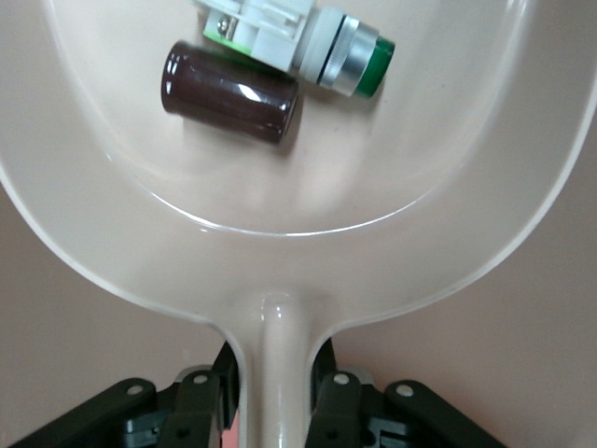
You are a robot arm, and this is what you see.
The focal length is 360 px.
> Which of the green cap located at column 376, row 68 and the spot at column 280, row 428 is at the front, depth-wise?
spot at column 280, row 428
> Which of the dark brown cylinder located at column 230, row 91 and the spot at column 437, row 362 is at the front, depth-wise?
dark brown cylinder located at column 230, row 91
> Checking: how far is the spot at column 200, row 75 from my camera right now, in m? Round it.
0.17
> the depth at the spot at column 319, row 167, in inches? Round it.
8
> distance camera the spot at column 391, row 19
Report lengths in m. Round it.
0.18
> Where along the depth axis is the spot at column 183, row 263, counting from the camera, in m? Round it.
0.17
